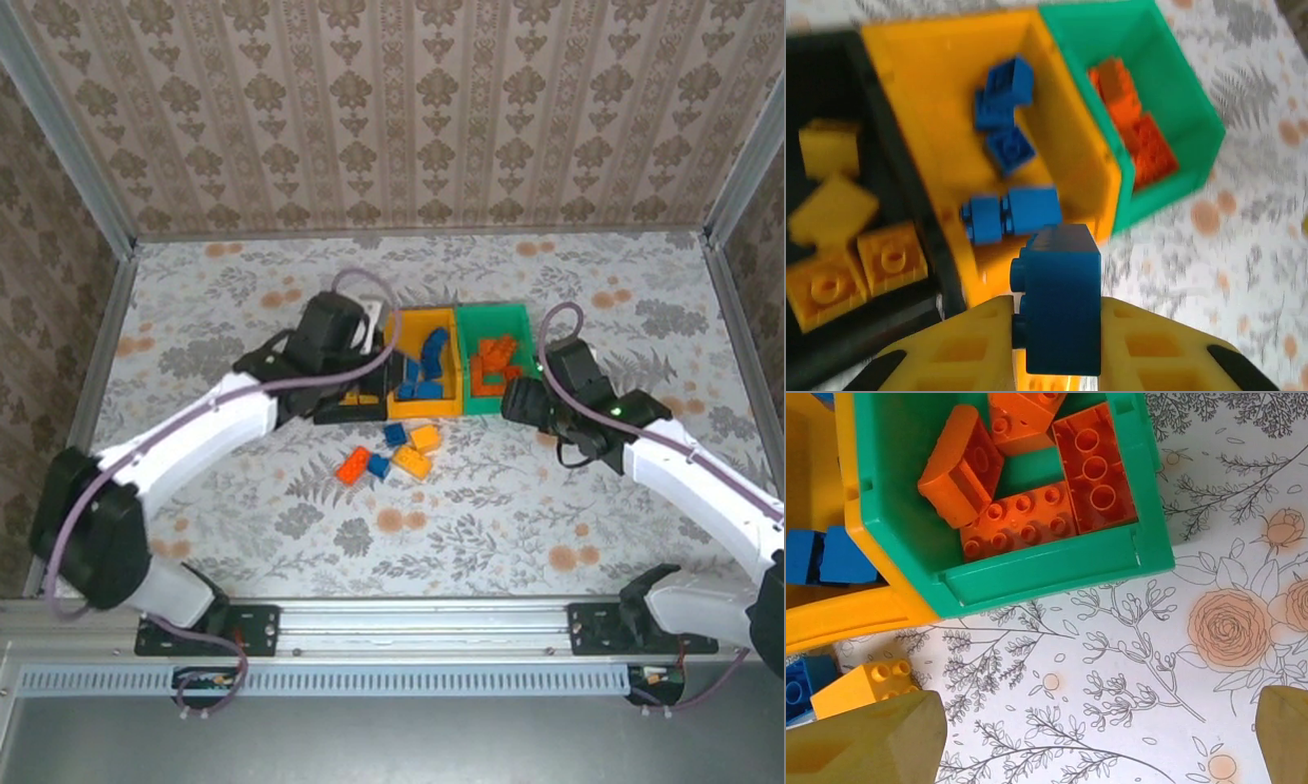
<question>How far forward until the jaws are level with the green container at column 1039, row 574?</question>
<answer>0.099 m</answer>
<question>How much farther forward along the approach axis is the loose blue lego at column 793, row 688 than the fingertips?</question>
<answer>0.117 m</answer>
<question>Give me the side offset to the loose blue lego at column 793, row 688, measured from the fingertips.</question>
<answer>left: 0.181 m</answer>
